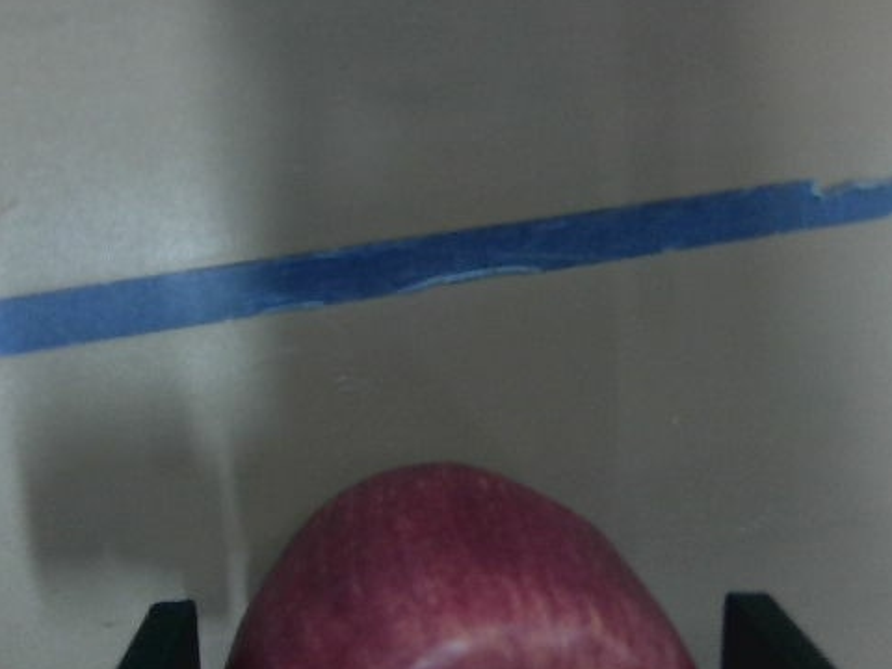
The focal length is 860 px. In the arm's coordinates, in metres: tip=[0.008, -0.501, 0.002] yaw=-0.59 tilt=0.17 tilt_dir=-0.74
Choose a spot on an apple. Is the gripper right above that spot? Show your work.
Apple: at (469, 619)
Where the gripper would land: (454, 617)
Error right in the picture ≈ -0.005 m
Error up in the picture ≈ 0.017 m
Picture right, in the arm's axes = (cos(yaw), sin(yaw)) = (cos(-0.59), sin(-0.59)) = (0.831, -0.556)
Picture up, in the arm's axes = (-sin(yaw), cos(yaw)) = (0.556, 0.831)
Move = error right · picture right + error up · picture up = -0.005 · (0.831, -0.556) + 0.017 · (0.556, 0.831) = (0.005, 0.017) m
Target = tip + move = (0.008, -0.501) + (0.005, 0.017) = (0.013, -0.484) m
Distance to move = √(0.005² + 0.017²) = 0.018 m
Lined up (within 0.02 m)? 0.018 < 0.02, so yes
